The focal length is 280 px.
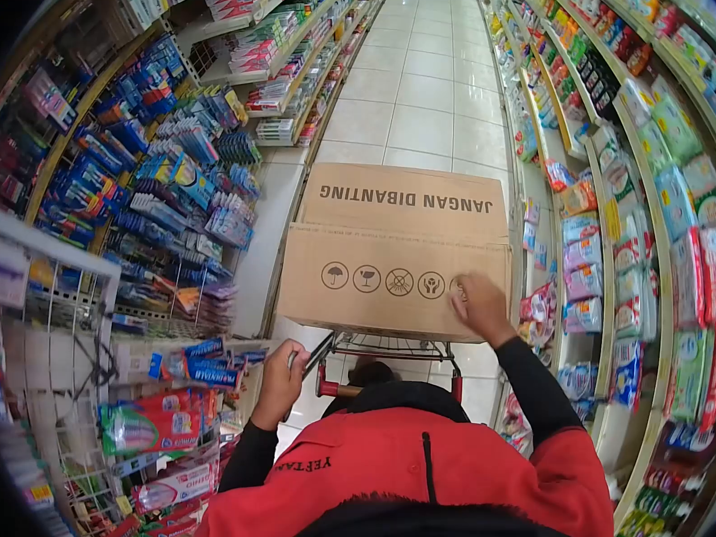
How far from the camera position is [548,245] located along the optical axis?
3.979 ft

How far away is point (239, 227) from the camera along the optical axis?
1.163 m

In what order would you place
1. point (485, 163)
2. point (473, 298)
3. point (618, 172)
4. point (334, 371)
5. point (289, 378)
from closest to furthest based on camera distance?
point (289, 378) < point (473, 298) < point (618, 172) < point (334, 371) < point (485, 163)

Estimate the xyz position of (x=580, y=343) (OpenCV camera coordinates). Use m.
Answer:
(0.858, 0.303, 0.793)

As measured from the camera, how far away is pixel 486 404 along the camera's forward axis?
3.916ft

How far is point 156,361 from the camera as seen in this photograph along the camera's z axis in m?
0.419

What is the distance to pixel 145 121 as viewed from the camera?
65.3 centimetres

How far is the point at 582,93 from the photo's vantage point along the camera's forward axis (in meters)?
0.627

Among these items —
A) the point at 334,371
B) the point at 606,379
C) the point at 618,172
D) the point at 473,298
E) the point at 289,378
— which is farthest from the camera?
the point at 334,371

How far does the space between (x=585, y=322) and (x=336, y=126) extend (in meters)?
1.802

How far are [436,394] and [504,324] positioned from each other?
0.543 ft

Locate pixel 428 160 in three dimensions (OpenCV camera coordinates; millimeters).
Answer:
(422, -655, 1549)

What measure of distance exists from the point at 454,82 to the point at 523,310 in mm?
1865

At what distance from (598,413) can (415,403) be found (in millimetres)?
587

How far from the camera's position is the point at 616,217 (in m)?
0.544

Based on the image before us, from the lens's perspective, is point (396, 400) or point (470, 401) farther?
point (470, 401)

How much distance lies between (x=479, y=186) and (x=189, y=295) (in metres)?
0.939

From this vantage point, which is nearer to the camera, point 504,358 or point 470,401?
point 504,358

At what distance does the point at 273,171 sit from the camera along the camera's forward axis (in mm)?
1422

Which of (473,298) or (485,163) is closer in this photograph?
(473,298)

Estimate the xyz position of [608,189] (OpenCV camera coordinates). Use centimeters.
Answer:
(82.6, -26.3, 60.6)

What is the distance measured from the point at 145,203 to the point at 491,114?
2.211 m

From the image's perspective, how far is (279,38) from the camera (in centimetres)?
76.0
